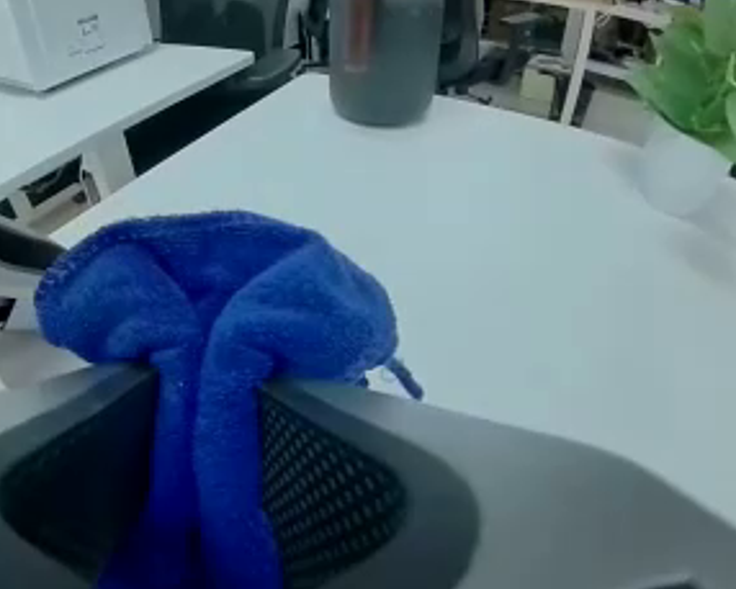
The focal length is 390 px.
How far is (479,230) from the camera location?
353 millimetres

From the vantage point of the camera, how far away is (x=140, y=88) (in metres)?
0.48

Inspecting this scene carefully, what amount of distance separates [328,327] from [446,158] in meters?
0.37

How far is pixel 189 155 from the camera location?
38.9cm

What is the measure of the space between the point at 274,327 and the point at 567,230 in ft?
1.11

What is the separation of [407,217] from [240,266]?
0.877ft

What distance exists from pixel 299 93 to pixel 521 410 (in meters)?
0.49

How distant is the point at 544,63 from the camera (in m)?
2.25

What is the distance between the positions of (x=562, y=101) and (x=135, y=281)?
2.56 m

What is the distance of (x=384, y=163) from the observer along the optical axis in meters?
0.41

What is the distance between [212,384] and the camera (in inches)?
3.94

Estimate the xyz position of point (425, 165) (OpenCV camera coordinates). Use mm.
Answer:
(66, -131, 414)

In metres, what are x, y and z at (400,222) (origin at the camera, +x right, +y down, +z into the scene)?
(0.029, -0.061, 0.348)

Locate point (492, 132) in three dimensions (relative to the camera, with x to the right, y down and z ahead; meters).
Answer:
(0.165, -0.190, 0.479)

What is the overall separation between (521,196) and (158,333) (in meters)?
0.38

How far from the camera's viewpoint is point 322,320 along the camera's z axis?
0.11m

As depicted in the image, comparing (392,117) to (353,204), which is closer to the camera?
(353,204)

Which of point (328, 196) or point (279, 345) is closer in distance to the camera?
point (279, 345)

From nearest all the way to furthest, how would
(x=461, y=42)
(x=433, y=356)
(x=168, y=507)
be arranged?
(x=168, y=507) → (x=433, y=356) → (x=461, y=42)

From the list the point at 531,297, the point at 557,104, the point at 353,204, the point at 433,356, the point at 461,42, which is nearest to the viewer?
the point at 433,356

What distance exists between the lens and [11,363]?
206 mm

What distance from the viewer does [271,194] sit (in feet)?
1.17

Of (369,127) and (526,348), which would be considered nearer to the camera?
(526,348)
